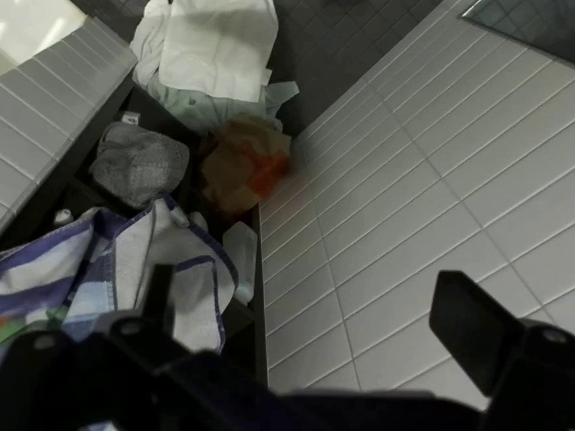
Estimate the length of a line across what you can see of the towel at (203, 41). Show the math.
Physical span ≈ 27.8 cm
Edge pixels: (165, 35), (269, 53)
Apparent span = √((269 - 165)² + (53 - 35)²) = 106 px
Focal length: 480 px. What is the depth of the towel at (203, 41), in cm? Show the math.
Distance = focal length · physical span / apparent span = 480 · 27.8 / 106 = 125.9 cm
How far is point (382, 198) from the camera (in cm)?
90.8
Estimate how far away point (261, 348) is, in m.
0.899
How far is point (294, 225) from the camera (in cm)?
113.9
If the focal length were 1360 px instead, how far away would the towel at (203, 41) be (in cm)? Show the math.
Distance = focal length · physical span / apparent span = 1360 · 27.8 / 106 = 356.7 cm
